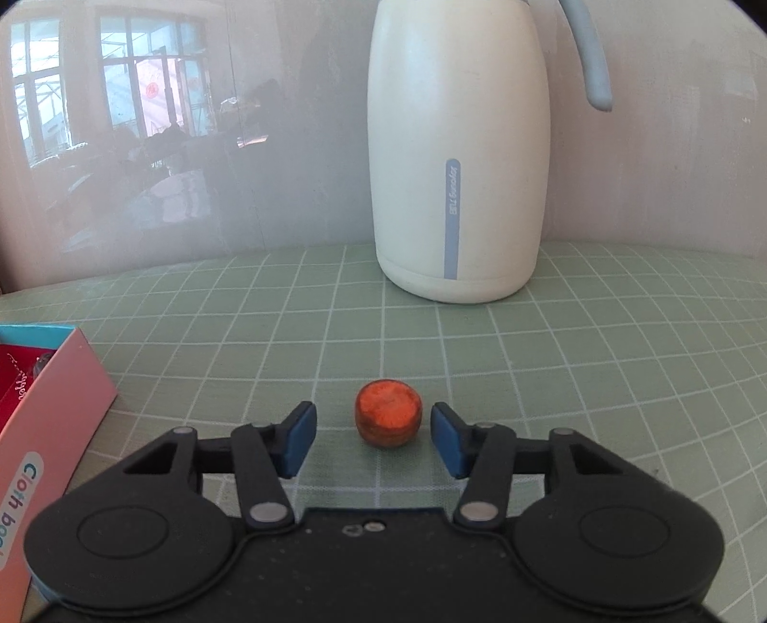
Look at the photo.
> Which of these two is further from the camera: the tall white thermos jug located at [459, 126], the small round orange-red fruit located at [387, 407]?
tall white thermos jug
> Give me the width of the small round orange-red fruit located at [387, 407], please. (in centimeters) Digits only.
2.8
